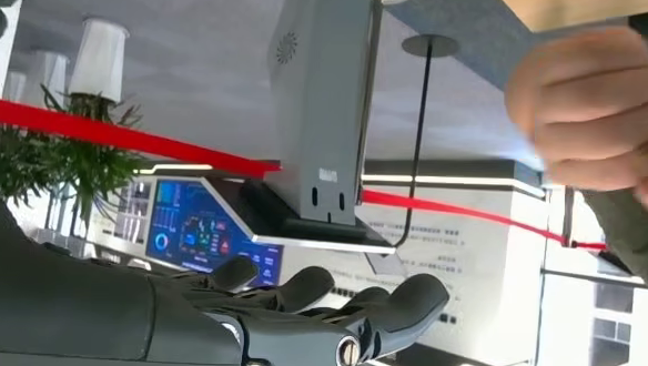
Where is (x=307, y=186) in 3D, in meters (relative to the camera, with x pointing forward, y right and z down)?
(1.257, -0.045, 0.010)

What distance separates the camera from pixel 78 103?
2700mm

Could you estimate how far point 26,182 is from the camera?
288.1cm

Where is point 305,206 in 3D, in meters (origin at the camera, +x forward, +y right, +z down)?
(1.241, -0.050, 0.062)

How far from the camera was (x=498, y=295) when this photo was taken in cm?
550.7

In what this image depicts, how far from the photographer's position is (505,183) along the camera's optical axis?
573.6 centimetres

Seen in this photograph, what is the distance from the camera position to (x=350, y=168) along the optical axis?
4.524 ft

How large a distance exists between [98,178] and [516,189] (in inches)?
183.89

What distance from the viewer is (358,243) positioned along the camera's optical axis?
1.344m

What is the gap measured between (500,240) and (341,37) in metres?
4.820

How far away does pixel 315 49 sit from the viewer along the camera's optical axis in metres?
1.302

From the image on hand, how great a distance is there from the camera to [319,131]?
1.301 metres

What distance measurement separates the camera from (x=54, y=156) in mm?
2753

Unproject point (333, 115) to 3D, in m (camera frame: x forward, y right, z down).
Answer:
(1.345, 0.024, -0.188)
